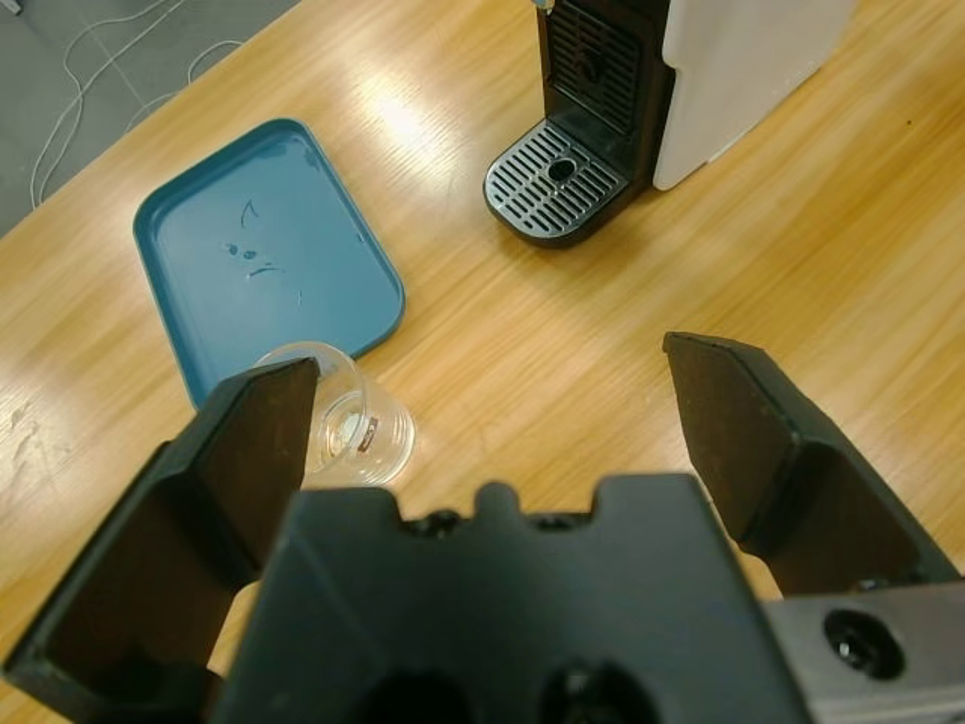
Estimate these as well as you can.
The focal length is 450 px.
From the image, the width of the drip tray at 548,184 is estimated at 74 mm.
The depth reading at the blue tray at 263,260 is 352 mm.
